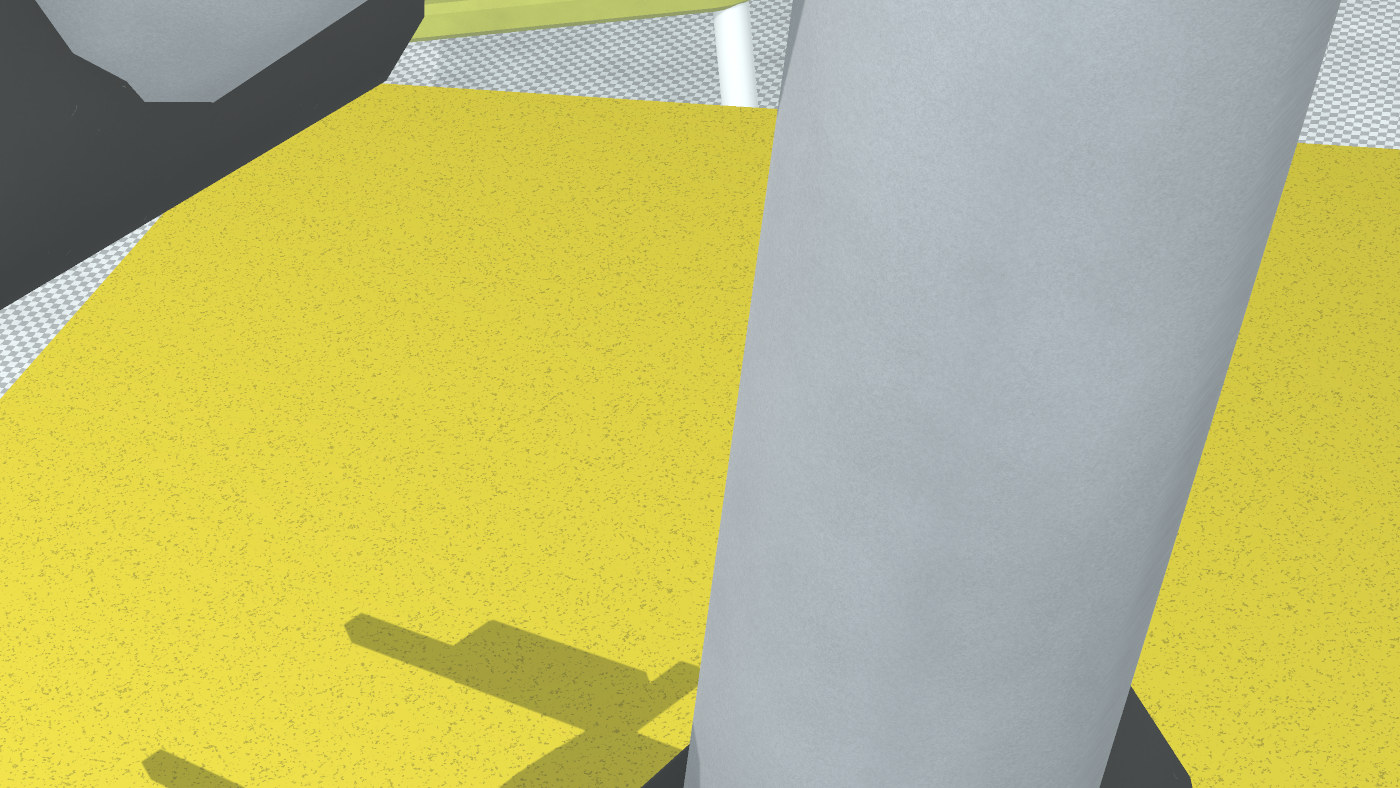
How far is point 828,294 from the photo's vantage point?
1.270ft

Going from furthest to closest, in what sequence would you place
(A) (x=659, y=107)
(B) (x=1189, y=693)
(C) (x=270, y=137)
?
(A) (x=659, y=107)
(B) (x=1189, y=693)
(C) (x=270, y=137)

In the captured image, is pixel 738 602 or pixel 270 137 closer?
pixel 738 602

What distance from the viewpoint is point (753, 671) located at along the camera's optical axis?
0.45m

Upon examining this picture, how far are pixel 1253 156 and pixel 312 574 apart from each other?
22.81 inches

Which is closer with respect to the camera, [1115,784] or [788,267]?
[788,267]

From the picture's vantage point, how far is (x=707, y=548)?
0.89 m

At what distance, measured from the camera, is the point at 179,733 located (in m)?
0.84

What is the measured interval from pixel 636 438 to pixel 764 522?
0.52m

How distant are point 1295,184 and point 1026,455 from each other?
68.8 cm

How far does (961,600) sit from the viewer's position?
1.348 feet

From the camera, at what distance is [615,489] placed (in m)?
0.92

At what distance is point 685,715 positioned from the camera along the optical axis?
821 millimetres

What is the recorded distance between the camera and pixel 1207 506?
0.88m

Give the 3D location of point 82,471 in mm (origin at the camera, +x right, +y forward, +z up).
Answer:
(-223, 960, -28)

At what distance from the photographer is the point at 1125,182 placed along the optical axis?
0.36 m

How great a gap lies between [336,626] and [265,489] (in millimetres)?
87

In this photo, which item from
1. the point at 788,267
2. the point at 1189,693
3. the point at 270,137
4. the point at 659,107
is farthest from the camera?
the point at 659,107

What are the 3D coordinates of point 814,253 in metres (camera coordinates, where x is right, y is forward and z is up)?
(0.017, 0.386, 0.020)

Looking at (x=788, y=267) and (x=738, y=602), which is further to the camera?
(x=738, y=602)

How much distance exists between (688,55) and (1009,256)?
8.387 ft

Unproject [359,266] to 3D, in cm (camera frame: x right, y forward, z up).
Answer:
(-13.6, 106.1, 5.1)

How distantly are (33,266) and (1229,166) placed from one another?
20.6 centimetres
